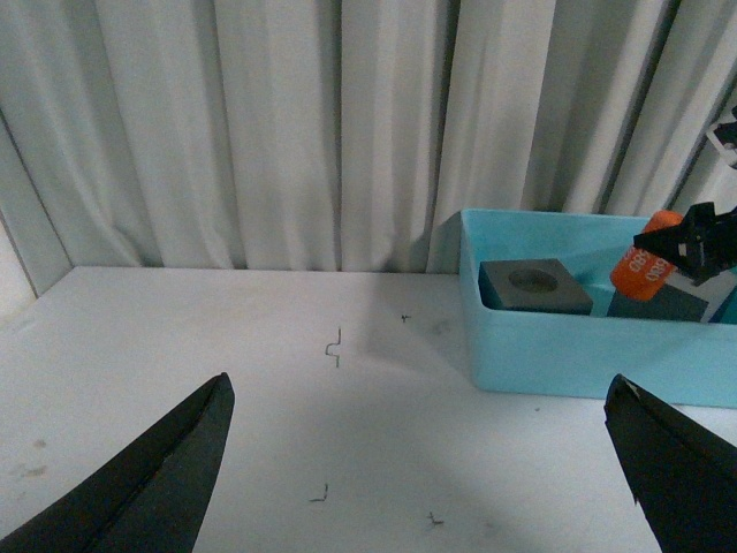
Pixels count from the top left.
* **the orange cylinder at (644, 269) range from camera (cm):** 44.9
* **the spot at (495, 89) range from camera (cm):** 50.3
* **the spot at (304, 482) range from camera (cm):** 37.8
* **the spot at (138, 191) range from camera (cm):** 60.5
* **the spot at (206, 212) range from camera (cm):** 61.1
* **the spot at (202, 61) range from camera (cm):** 51.3
